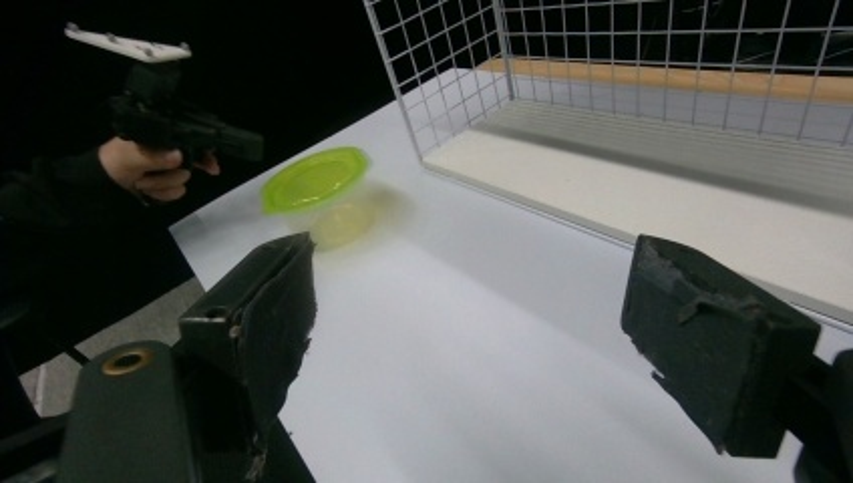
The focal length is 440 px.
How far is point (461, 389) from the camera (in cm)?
26.2
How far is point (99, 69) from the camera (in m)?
0.959
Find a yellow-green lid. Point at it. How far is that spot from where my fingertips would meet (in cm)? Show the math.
Where the fingertips would meet: at (460, 266), depth ≈ 11.2 cm
Yellow-green lid: at (320, 176), depth ≈ 41.6 cm
Forward = object depth - fingertip depth = 41.6 - 11.2 = 30.4 cm
Right of the fingertips ≈ -10.8 cm
Down from the fingertips ≈ -6.8 cm
Total distance = sqrt(forward^2 + right^2 + down^2) = sqrt(30.4^2 + (-10.8)^2 + (-6.8)^2) = 33.0 cm
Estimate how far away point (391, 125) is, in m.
0.620
